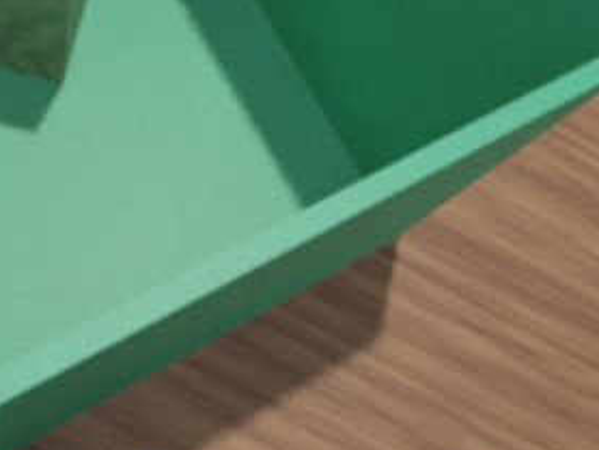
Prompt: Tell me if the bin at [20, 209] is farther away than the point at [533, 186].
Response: no

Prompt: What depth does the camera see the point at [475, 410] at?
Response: The point at [475, 410] sits about 0.149 meters away.

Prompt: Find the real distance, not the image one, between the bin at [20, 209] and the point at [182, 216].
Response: Straight line: 0.024 meters.

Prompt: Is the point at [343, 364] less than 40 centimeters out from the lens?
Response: yes

